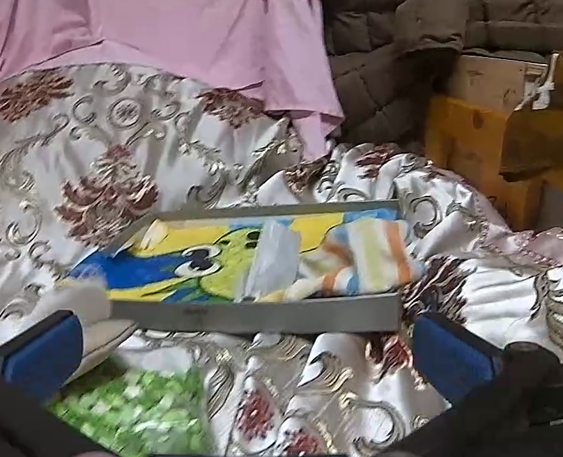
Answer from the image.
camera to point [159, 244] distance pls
68 cm

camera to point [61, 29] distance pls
109 cm

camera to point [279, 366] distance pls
42 cm

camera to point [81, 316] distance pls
34 cm

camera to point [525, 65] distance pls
60 cm

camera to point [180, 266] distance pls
61 cm

